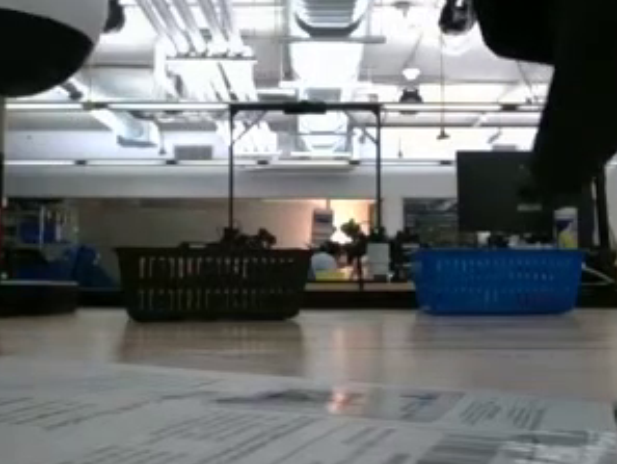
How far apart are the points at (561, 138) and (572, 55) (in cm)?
2.3
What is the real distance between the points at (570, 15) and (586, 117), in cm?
2.9
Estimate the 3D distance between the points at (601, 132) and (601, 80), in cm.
1.2
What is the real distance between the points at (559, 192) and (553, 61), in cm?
8.5
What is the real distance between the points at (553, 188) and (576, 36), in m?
0.037
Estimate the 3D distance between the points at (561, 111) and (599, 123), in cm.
1.2
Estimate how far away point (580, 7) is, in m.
0.153
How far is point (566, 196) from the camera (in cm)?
14.0
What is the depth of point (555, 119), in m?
0.139
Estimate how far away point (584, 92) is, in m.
0.139
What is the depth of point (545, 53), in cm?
21.0
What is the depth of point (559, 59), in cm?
14.7
